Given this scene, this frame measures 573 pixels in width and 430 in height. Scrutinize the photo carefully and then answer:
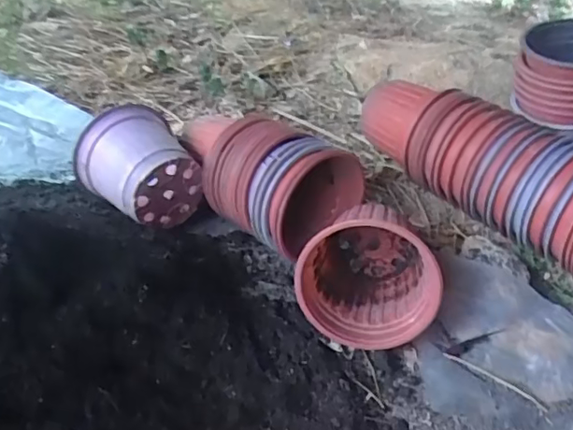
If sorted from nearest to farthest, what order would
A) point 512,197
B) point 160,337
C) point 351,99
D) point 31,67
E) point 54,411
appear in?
point 54,411 < point 160,337 < point 512,197 < point 351,99 < point 31,67

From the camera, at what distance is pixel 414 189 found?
100.8cm

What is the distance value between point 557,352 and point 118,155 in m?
0.666

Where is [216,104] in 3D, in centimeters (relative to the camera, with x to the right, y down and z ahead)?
(-15.5, -24.5, 125.7)

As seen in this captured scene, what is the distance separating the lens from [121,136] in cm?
85.7

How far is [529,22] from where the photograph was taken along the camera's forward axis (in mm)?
1770

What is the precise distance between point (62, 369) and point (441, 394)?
427mm

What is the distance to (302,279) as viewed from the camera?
2.362 feet

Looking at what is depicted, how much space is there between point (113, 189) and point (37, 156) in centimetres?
31.1

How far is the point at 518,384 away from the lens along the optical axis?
0.700 m

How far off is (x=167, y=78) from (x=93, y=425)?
41.06 inches

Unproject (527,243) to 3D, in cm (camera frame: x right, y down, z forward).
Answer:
(36.5, 4.3, 84.5)

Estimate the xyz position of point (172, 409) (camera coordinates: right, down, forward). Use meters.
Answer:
(-0.118, 0.202, 0.592)

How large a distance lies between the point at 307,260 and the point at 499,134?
0.369 m

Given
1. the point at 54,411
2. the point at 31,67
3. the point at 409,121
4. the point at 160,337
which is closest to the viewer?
the point at 54,411

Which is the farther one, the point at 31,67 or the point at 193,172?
the point at 31,67

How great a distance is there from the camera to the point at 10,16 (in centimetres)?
175.2

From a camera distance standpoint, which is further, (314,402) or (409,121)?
(409,121)

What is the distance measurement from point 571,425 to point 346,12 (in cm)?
143.7

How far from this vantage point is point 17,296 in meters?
0.554

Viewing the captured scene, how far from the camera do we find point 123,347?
0.616m

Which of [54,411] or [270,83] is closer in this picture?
[54,411]

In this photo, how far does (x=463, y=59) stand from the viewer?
1419 millimetres
